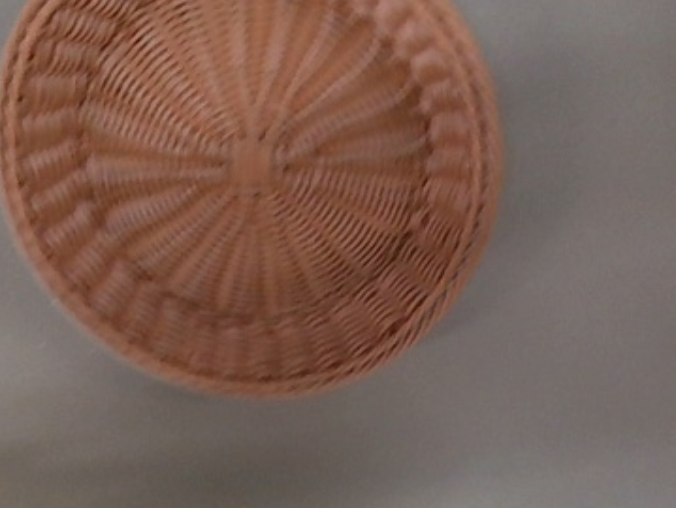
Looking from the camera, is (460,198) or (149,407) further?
(149,407)

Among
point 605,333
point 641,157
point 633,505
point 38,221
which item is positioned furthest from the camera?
point 633,505

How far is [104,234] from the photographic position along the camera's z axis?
0.486 metres

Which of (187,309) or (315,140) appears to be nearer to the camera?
(315,140)

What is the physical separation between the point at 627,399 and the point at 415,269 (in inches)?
8.30

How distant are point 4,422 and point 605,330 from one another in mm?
457

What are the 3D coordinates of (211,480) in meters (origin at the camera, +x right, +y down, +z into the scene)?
(-0.101, 0.182, 0.570)

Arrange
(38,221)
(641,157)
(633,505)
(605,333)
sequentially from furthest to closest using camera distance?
(633,505) > (605,333) > (641,157) > (38,221)

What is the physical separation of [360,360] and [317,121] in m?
0.154

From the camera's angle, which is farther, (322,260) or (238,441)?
(238,441)

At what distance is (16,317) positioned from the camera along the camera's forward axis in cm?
52.2

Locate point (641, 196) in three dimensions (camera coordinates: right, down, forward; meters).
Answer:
(0.204, -0.038, 0.494)

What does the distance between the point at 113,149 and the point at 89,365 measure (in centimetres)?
16.6

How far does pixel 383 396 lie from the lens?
21.45 inches

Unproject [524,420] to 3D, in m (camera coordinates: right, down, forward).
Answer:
(0.144, 0.129, 0.552)

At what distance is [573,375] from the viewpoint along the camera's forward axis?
53.9 centimetres

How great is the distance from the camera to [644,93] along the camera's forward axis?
0.472m

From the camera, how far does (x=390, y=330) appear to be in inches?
18.67

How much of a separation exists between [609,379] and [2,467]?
47.7 cm

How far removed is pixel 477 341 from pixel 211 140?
233 millimetres

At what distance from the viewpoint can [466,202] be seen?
0.444 metres

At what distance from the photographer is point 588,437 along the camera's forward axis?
55.8cm

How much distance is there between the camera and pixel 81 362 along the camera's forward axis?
0.534 metres
